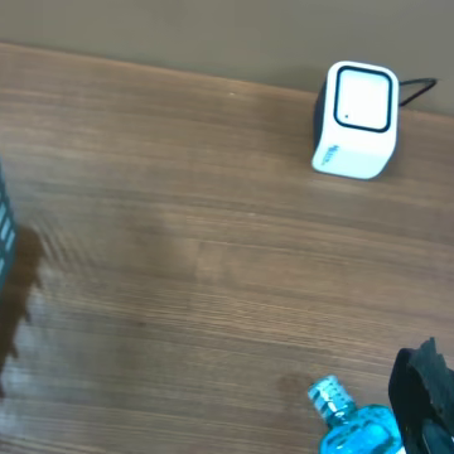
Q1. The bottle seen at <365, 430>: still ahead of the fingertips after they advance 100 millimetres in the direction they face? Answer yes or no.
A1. yes

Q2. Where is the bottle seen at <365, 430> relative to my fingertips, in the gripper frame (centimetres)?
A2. The hand-frame displacement from the fingertips to the bottle seen at <365, 430> is 15.2 centimetres to the right, 23.5 centimetres down and 16.4 centimetres forward.

